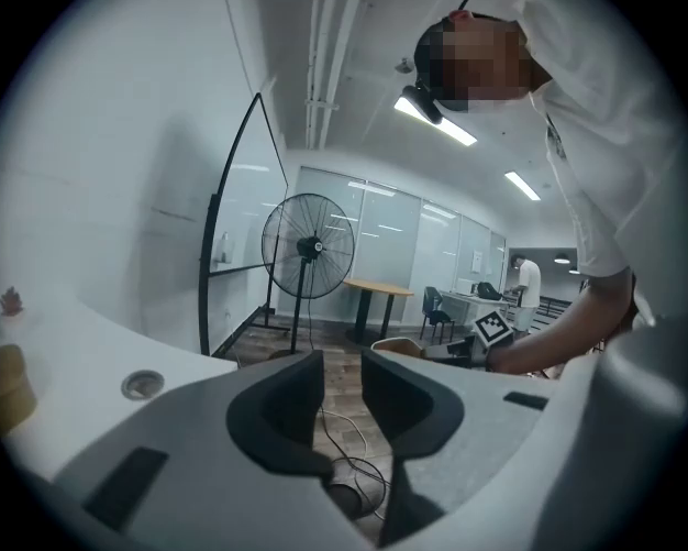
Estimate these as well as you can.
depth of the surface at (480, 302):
2103mm
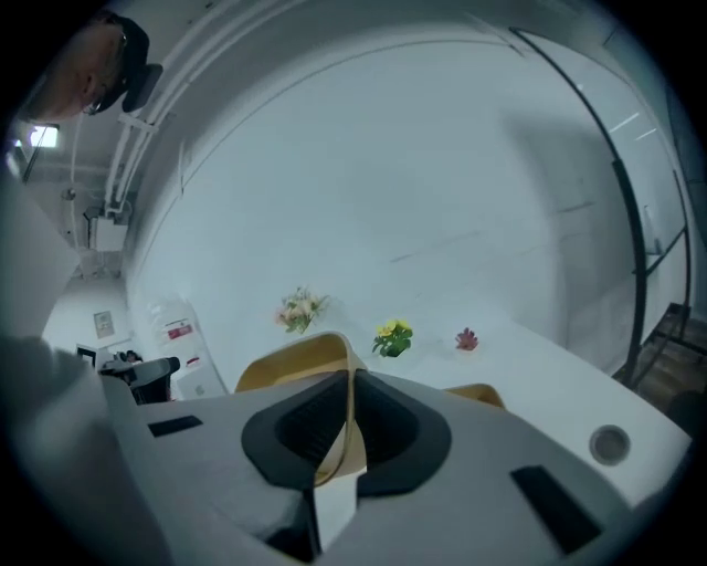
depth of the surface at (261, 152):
592mm
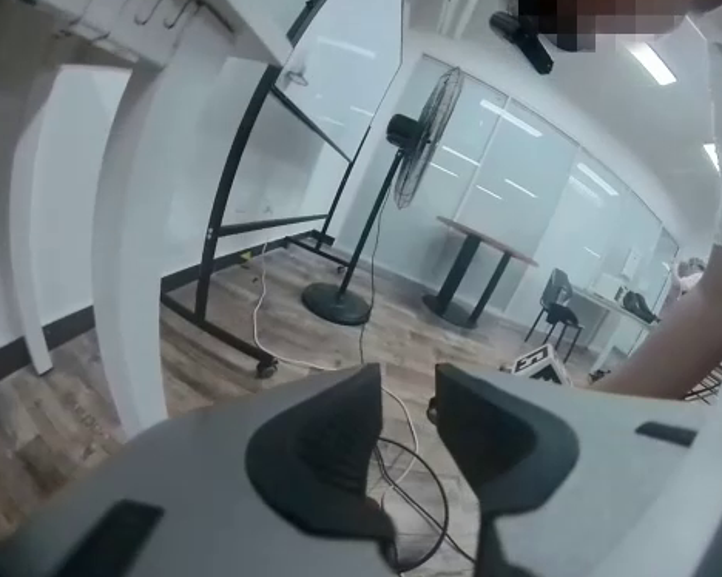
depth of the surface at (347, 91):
877mm
